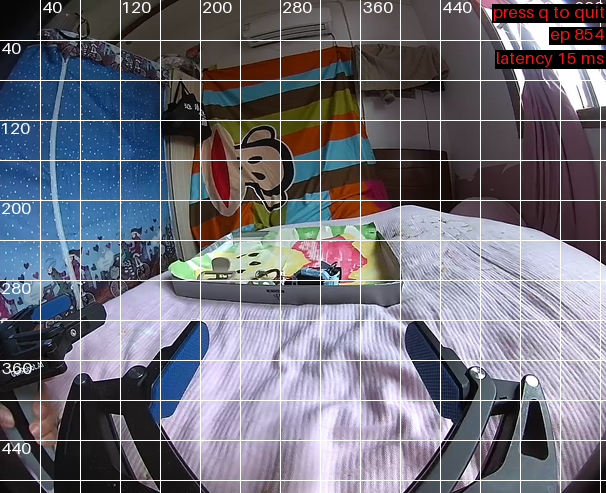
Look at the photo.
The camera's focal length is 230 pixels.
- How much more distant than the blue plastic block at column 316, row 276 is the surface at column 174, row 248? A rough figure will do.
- Approx. 1.0 m.
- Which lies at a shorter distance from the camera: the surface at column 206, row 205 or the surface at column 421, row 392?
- The surface at column 421, row 392.
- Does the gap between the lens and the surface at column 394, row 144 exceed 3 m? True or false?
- False.
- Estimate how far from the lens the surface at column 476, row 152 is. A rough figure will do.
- Approx. 1.1 m.
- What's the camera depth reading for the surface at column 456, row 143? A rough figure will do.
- Approx. 1.3 m.
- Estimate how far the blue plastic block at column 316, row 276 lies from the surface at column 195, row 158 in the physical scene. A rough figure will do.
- Approx. 1.5 m.
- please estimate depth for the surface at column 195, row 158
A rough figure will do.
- Approx. 1.4 m.
